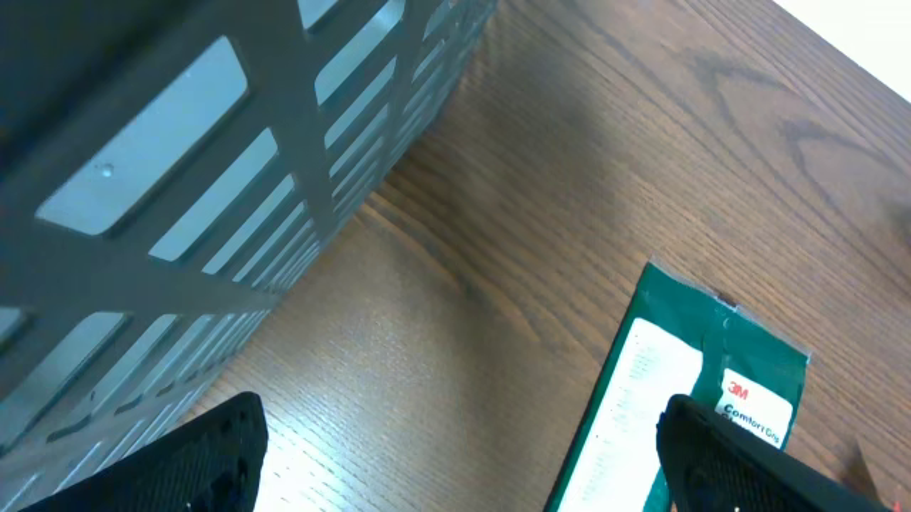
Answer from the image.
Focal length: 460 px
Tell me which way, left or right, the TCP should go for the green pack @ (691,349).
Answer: It's right for the green pack @ (691,349).
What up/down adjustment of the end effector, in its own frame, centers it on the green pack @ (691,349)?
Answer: The gripper should go 11.7 centimeters down.
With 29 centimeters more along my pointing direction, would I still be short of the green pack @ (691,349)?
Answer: Nope
